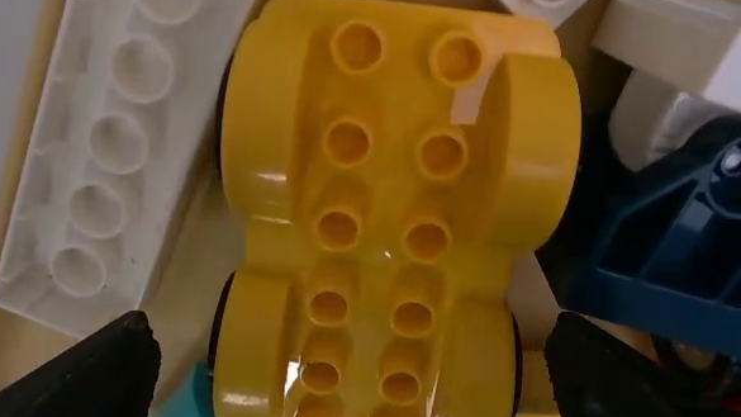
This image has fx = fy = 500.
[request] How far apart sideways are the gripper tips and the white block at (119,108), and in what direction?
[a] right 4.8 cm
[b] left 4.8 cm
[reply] b
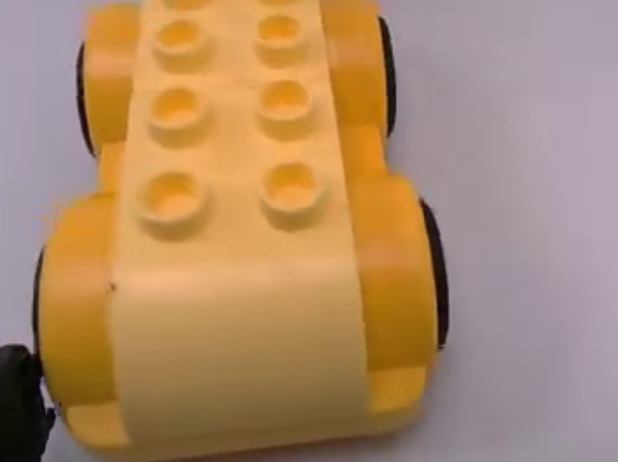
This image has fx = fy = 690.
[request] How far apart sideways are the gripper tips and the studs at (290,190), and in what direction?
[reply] Left 1.2 cm
